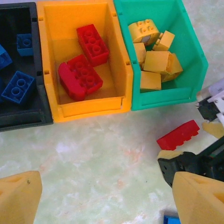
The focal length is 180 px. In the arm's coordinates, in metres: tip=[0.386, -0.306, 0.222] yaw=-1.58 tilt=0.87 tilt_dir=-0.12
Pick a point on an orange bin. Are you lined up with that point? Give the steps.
Orange bin: at (91, 109)
Spot straight below the gripper: (89, 175)
Error right in the picture ~ -0.004 m
Error up in the picture ~ 0.093 m
Picture right, in the arm's axes = (cos(yaw), sin(yaw)) = (cos(-1.58), sin(-1.58)) = (-0.009, -1.000)
Picture up, in the arm's axes = (-sin(yaw), cos(yaw)) = (1.000, -0.009)
Move = error right * picture right + error up * picture up = -0.004 * (-0.009, -1.000) + 0.093 * (1.000, -0.009) = (0.093, 0.003) m
Goal = tip + move = (0.386, -0.306) + (0.093, 0.003) = (0.479, -0.303) m
Distance to move = sqrt(0.093**2 + 0.003**2) = 0.093 m
Lined up (within 0.02 m)? 0.093 >= 0.02, so no
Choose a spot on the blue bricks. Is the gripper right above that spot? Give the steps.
Blue bricks: at (16, 86)
Spot straight below the gripper: (89, 175)
Error right in the picture ~ -0.126 m
Error up in the picture ~ 0.133 m
Picture right, in the arm's axes = (cos(yaw), sin(yaw)) = (cos(-1.58), sin(-1.58)) = (-0.009, -1.000)
Picture up, in the arm's axes = (-sin(yaw), cos(yaw)) = (1.000, -0.009)
Move = error right * picture right + error up * picture up = -0.126 * (-0.009, -1.000) + 0.133 * (1.000, -0.009) = (0.134, 0.125) m
Goal = tip + move = (0.386, -0.306) + (0.134, 0.125) = (0.520, -0.181) m
Distance to move = sqrt(0.134**2 + 0.125**2) = 0.183 m
Lined up (within 0.02 m)? 0.183 >= 0.02, so no
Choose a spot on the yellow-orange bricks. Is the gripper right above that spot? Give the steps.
Yellow-orange bricks: at (154, 60)
Spot straight below the gripper: (89, 175)
Error right in the picture ~ 0.094 m
Error up in the picture ~ 0.177 m
Picture right, in the arm's axes = (cos(yaw), sin(yaw)) = (cos(-1.58), sin(-1.58)) = (-0.009, -1.000)
Picture up, in the arm's axes = (-sin(yaw), cos(yaw)) = (1.000, -0.009)
Move = error right * picture right + error up * picture up = 0.094 * (-0.009, -1.000) + 0.177 * (1.000, -0.009) = (0.176, -0.096) m
Goal = tip + move = (0.386, -0.306) + (0.176, -0.096) = (0.562, -0.402) m
Distance to move = sqrt(0.176**2 + (-0.096)**2) = 0.200 m
Lined up (within 0.02 m)? 0.200 >= 0.02, so no
